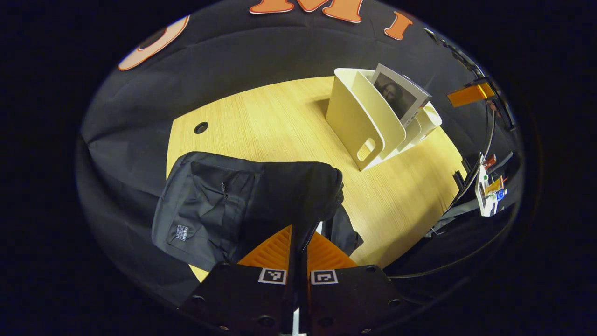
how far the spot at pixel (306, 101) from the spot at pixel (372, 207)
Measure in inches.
15.9 in
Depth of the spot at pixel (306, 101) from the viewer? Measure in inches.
17.2 in
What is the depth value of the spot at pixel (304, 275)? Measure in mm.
71 mm
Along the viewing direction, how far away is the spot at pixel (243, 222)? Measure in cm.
25.4 cm
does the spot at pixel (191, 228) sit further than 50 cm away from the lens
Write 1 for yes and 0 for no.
0
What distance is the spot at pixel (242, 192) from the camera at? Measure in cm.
27.8 cm
